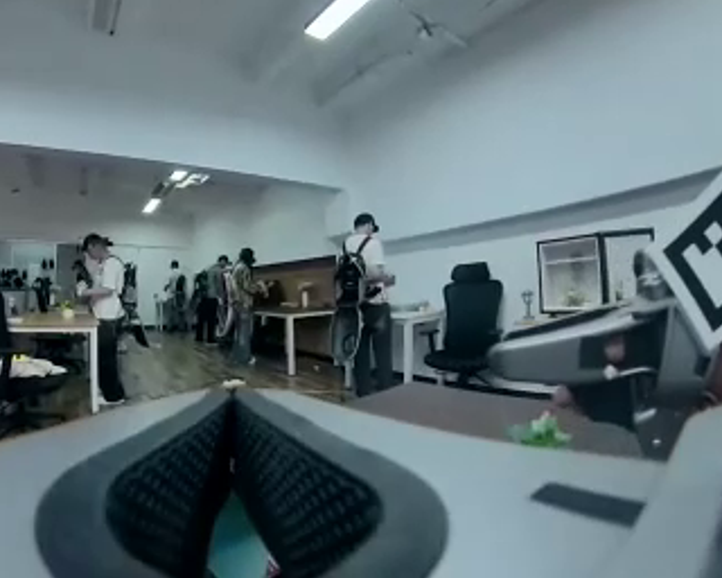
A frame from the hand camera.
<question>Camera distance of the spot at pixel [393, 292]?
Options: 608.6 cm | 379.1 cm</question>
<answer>379.1 cm</answer>
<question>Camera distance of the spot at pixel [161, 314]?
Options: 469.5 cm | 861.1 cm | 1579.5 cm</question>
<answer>469.5 cm</answer>
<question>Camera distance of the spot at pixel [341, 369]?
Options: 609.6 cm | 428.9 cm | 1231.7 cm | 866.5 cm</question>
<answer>428.9 cm</answer>
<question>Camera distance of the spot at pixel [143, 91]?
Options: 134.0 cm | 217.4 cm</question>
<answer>217.4 cm</answer>
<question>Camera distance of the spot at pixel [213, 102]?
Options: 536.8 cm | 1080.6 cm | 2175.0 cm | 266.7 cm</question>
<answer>266.7 cm</answer>
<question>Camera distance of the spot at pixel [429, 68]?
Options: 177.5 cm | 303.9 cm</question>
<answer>303.9 cm</answer>
